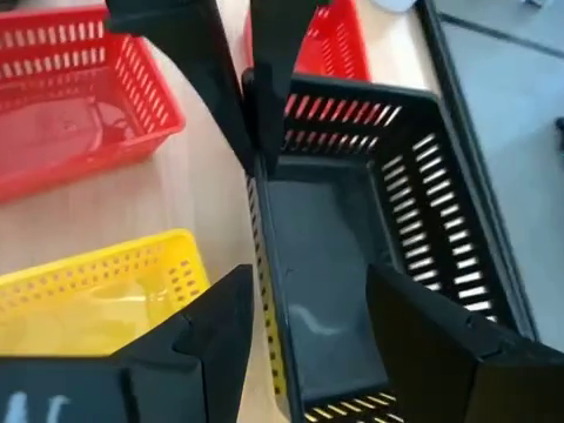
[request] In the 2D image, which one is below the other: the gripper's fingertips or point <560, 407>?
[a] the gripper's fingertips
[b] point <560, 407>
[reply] [b] point <560, 407>
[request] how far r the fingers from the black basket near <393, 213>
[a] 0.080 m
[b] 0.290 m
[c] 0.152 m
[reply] [c] 0.152 m
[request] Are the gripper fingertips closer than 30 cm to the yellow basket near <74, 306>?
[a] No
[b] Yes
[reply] [b] Yes
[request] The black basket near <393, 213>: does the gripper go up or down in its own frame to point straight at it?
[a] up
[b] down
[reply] [b] down
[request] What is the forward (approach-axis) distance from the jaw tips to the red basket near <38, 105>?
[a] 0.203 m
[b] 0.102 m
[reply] [a] 0.203 m
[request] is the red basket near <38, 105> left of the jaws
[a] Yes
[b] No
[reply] [a] Yes
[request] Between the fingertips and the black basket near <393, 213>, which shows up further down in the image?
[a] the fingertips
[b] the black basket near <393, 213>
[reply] [a] the fingertips
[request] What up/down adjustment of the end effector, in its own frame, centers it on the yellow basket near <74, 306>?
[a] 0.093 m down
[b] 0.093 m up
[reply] [a] 0.093 m down
